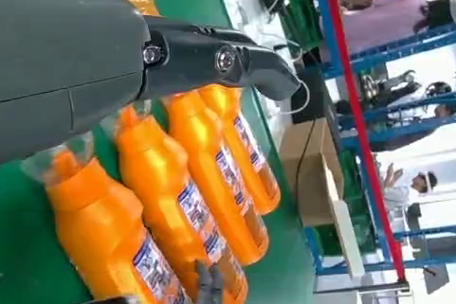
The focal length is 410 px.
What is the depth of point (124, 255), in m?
0.356
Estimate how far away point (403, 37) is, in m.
2.164
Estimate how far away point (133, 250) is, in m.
0.364
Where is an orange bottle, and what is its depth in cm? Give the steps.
Pixel: (120, 264)
Opposite edges: (77, 272), (147, 231)
Size in pixels = sqrt((147 - 77)**2 + (272 - 231)**2) = 81 px
Actual size ~ 7.1 cm
Distance from the camera = focal length * actual size / size in pixels = 410 * 7.1 / 81 = 35.9 cm
